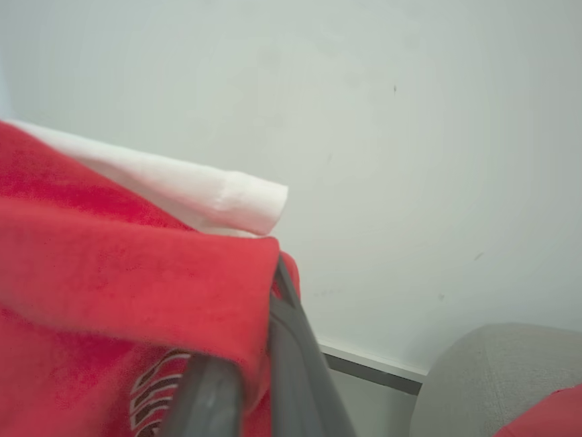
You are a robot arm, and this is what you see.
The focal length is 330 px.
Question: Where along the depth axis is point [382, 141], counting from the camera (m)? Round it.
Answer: It's 0.54 m away.

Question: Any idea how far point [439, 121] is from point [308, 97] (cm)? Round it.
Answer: Close to 20 cm.

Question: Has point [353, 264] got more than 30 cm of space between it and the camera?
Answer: Yes.

